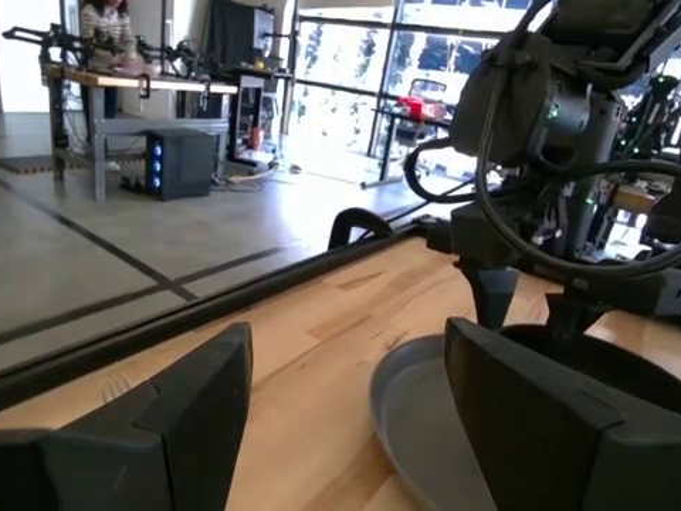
### How much more distant from the viewpoint is the surface at <148, 70> than the surface at <58, 327>?
About 1.12 meters.

### How far back from the lens is the surface at <605, 74>?
About 0.30 meters.

### Work out how far the surface at <43, 369> is from the camera's viewpoint.
About 0.32 meters.

### Guess how far the surface at <327, 182> is from the lens.
About 4.73 meters.

### What's the distance to the surface at <456, 314> from the camera position?
About 0.57 meters.

### how far away is the surface at <148, 70> from the surface at <43, 369>
About 3.12 meters.

### I want to know how far the surface at <46, 205> is from the camera.
About 3.02 meters.

